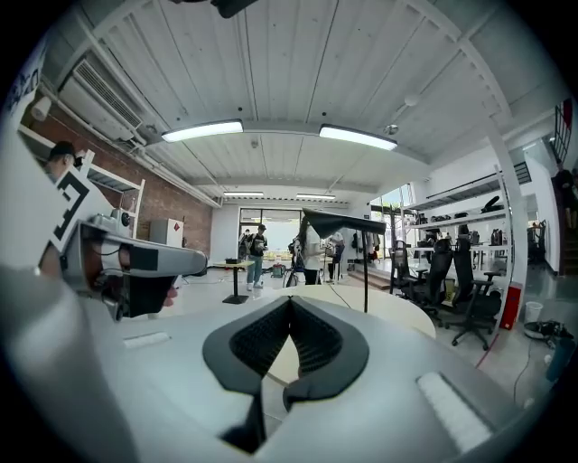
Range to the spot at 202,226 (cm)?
Around 388.9 cm
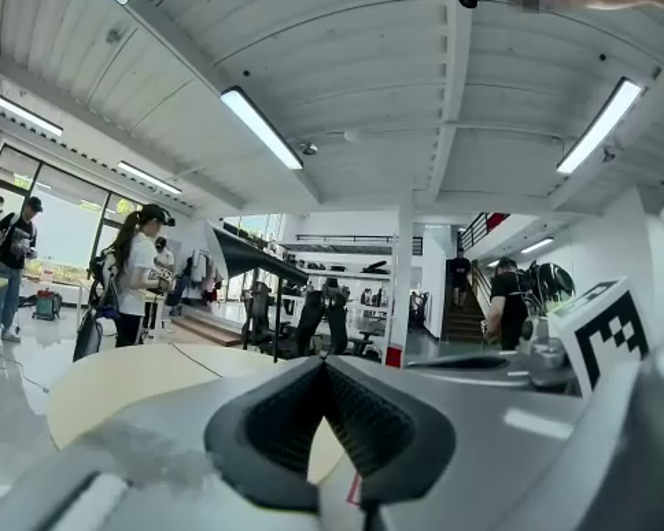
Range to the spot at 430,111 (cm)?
Around 138.4 cm
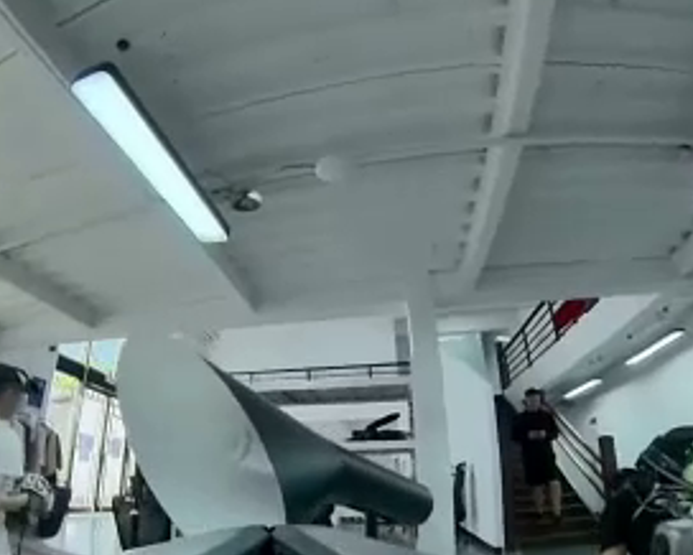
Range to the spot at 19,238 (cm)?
Around 198.4 cm
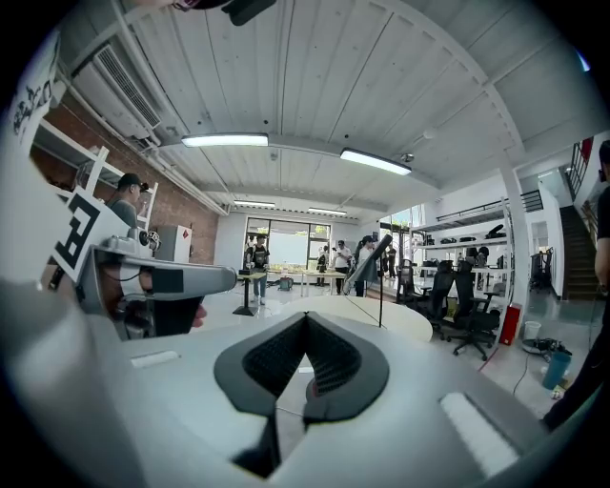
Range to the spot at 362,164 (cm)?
Around 206.8 cm
